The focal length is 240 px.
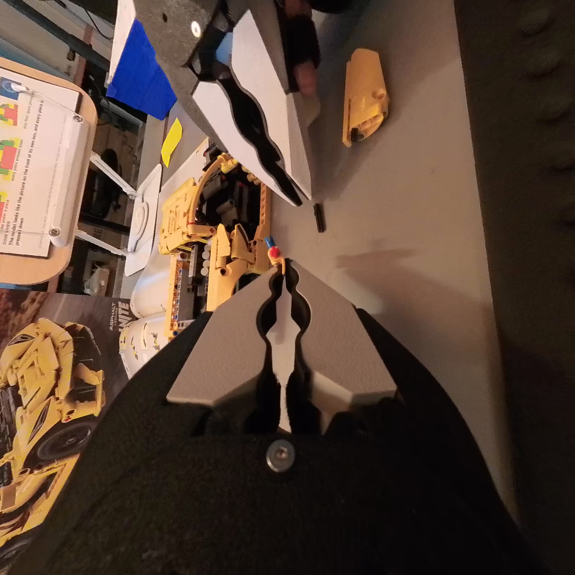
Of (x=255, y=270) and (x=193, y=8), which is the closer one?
(x=193, y=8)

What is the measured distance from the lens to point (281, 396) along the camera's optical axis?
0.625 feet

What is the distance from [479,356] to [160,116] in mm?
700

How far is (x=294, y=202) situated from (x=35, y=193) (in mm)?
422

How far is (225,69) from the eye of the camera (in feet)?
0.538

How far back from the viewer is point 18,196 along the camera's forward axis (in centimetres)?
35.0

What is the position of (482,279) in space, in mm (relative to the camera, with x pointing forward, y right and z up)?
(117, 95, 4)

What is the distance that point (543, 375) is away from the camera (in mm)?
87

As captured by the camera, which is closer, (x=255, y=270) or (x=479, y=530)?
(x=479, y=530)

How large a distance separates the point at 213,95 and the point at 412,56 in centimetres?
13.3

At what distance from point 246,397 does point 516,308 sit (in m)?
0.110

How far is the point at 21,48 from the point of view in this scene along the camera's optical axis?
9.366 ft

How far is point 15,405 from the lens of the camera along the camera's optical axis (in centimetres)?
32.0

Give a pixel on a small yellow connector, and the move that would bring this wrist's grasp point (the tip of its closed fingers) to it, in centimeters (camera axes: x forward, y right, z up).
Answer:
[275, 253], offset (-2.9, -0.6, 0.3)

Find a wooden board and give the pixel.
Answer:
[86,132]

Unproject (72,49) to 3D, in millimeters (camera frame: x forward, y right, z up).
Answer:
(558, -497, 551)

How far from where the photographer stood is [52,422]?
33.9cm

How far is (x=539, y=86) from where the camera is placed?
98 millimetres

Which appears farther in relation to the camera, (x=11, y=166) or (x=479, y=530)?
(x=11, y=166)

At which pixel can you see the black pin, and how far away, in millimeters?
(319, 217), 189 millimeters
